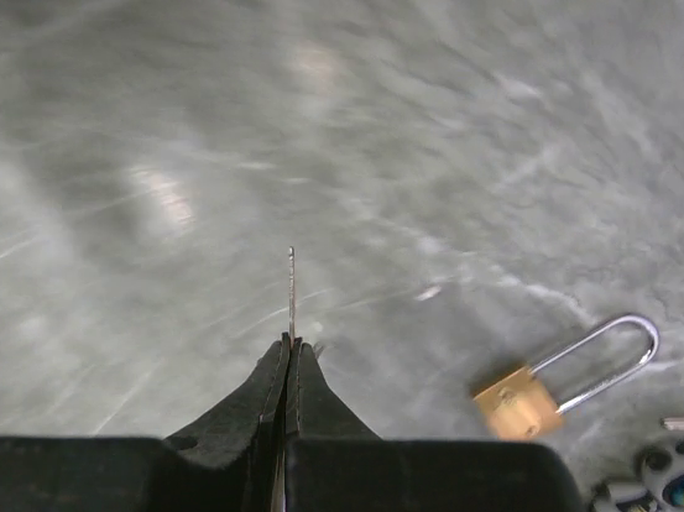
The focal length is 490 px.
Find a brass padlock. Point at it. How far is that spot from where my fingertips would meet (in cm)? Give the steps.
Where the fingertips would meet: pixel (290, 354), depth ≈ 14.9 cm
Brass padlock: pixel (520, 411), depth ≈ 19.5 cm
Forward = object depth − fingertip depth = 19.5 − 14.9 = 4.6 cm
Right of the fingertips ≈ 9.1 cm
Down from the fingertips ≈ 2.9 cm
Distance = √(forward² + right² + down²) = √(4.6² + 9.1² + 2.9²) = 10.6 cm
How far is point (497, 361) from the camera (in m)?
0.203
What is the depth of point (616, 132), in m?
0.179
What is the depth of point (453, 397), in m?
0.209
